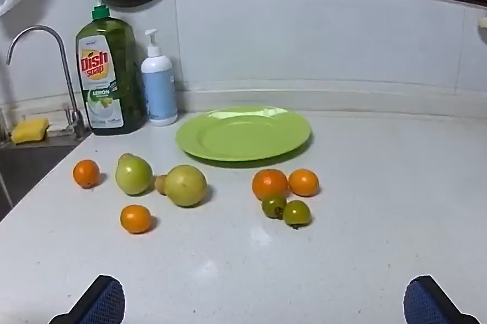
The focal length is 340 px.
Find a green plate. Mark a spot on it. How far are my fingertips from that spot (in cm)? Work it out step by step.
Where the fingertips would meet: pixel (267, 269), depth ≈ 12.9 cm
Green plate: pixel (239, 134), depth ≈ 58.4 cm
Forward = object depth - fingertip depth = 58.4 - 12.9 = 45.5 cm
Right of the fingertips ≈ -4.4 cm
Down from the fingertips ≈ -10.9 cm
Total distance = √(forward² + right² + down²) = √(45.5² + (-4.4)² + (-10.9)²) = 47.0 cm
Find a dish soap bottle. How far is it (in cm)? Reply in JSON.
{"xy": [105, 44], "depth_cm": 52.6}
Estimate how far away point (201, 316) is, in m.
0.268
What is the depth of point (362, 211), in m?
0.389
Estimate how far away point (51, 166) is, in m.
0.667
